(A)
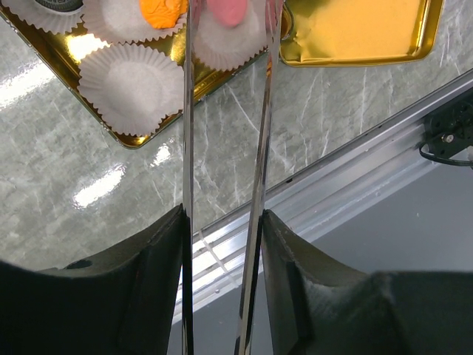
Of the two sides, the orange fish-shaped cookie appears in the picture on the left.
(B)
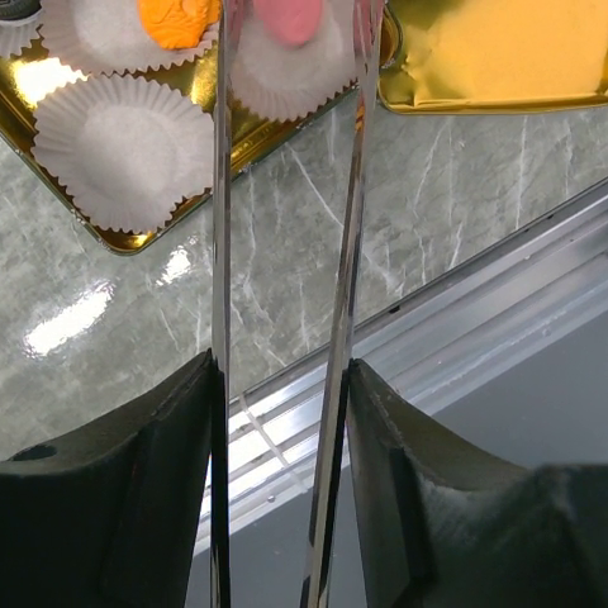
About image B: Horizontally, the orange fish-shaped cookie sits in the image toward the left.
